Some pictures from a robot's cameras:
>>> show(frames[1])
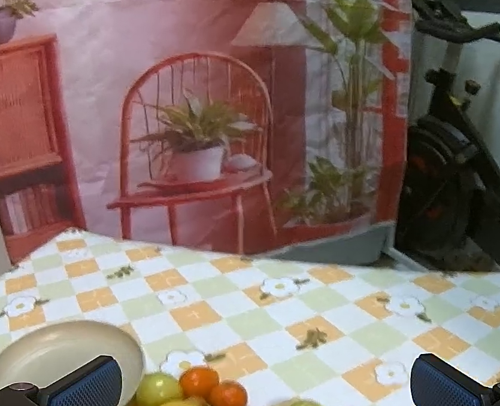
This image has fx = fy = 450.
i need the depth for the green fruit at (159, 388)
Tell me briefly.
That's 39.6 centimeters.
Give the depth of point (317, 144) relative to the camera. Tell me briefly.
Looks like 130.9 centimeters.
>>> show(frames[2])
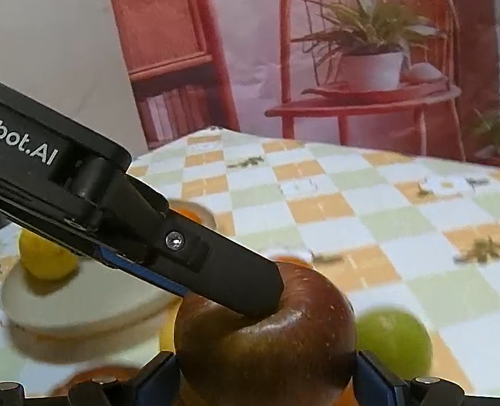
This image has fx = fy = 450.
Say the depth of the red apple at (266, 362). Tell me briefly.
The camera is 11.8 centimeters from the red apple at (266, 362).
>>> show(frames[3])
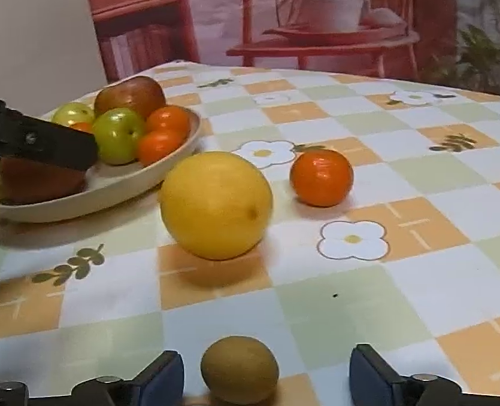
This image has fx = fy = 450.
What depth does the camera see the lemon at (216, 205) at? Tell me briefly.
21.0 centimeters from the camera.
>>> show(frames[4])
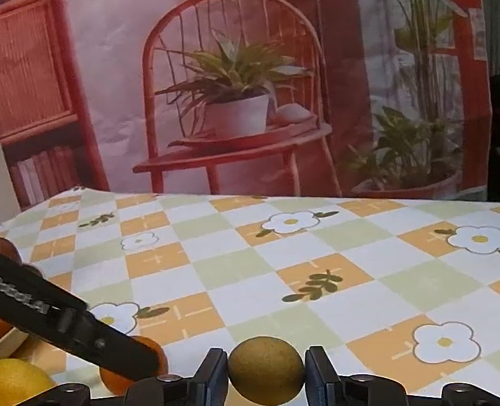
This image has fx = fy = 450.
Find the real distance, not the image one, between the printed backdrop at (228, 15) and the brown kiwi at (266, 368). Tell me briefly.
Close to 90.5 centimeters.
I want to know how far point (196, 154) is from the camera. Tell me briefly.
It's roughly 98.6 centimeters from the lens.
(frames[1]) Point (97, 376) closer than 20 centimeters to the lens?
yes
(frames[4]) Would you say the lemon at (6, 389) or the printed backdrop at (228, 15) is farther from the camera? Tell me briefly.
The printed backdrop sits farther back.
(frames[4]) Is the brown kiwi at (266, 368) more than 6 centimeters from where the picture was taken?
yes
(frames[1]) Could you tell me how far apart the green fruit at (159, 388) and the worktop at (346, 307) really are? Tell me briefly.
approx 29.0 centimeters
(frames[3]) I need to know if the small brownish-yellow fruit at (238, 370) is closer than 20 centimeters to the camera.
yes
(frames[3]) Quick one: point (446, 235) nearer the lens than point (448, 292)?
no
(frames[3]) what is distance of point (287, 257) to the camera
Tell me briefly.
The depth is 23.1 centimeters.
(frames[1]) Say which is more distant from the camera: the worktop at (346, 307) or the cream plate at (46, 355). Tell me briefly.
The worktop is the farther one.
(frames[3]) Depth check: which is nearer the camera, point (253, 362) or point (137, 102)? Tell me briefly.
Point (253, 362) is nearer.
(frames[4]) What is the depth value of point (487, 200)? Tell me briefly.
129.5 centimeters, roughly.
